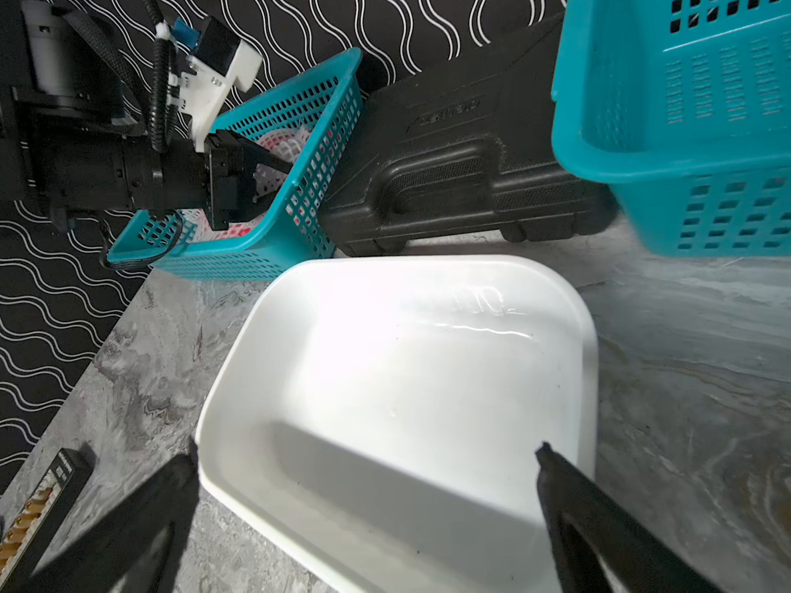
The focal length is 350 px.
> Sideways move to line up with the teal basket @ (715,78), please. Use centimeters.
For the teal basket @ (715,78): 24.9 cm right.
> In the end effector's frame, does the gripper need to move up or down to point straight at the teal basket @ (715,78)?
Move up.
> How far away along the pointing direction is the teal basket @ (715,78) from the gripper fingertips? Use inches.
About 8.8 in, forward only.
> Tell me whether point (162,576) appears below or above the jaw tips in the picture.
In the picture, point (162,576) is below the jaw tips.
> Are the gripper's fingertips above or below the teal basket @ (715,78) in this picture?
The gripper's fingertips appear below the teal basket @ (715,78) in the picture.
